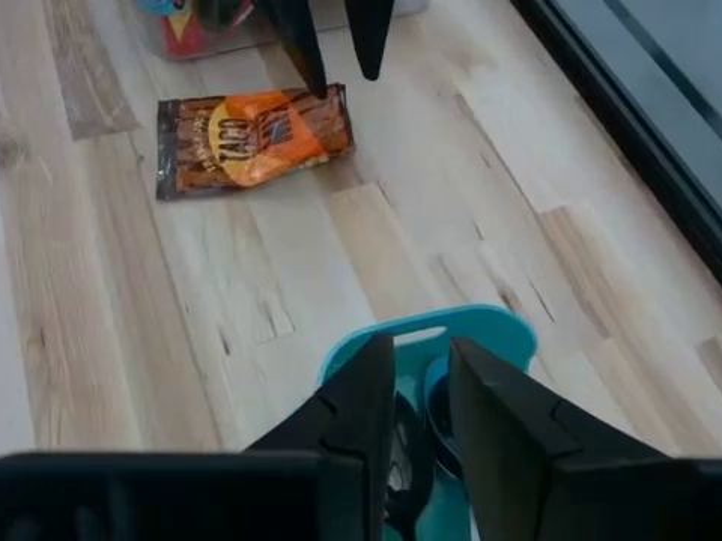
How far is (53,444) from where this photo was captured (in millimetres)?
232

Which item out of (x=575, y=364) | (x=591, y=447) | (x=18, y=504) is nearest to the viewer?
(x=18, y=504)

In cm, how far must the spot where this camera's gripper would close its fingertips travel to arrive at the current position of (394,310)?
17.4

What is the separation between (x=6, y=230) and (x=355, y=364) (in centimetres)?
27.4

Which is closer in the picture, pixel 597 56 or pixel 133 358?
pixel 133 358

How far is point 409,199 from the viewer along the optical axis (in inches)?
12.49

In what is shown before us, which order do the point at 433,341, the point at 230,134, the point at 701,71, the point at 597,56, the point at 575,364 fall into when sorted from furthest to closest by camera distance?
the point at 701,71 > the point at 597,56 > the point at 230,134 > the point at 575,364 > the point at 433,341

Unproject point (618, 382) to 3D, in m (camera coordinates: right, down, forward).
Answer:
(0.150, 0.065, 0.278)

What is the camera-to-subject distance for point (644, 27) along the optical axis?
190.5cm

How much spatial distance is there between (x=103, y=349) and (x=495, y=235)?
23.6cm

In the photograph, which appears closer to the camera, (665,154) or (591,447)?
(591,447)

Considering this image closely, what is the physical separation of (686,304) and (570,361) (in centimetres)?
9.7

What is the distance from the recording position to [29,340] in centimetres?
25.2

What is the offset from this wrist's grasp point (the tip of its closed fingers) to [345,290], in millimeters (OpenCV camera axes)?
(-23, -7, 175)

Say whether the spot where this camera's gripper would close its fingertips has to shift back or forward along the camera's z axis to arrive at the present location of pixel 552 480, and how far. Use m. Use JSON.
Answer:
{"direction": "back", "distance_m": 0.052}

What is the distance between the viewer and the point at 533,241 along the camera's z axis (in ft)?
1.031

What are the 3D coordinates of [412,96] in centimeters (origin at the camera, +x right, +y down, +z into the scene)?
(3.8, -12.7, 35.7)

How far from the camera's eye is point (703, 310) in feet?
1.004

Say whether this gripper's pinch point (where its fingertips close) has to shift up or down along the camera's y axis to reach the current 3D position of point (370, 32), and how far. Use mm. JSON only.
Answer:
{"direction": "up", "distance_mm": 145}

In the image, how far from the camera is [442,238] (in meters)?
0.307

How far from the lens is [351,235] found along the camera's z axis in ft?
0.986

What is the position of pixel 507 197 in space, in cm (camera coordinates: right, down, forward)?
(9.9, -4.9, 32.7)

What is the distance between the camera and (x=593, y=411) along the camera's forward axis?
0.883ft

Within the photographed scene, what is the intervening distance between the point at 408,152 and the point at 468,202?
5.4cm

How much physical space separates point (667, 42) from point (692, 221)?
2033mm

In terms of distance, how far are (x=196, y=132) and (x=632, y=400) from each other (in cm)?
31.1

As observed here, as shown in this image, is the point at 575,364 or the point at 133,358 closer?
the point at 133,358
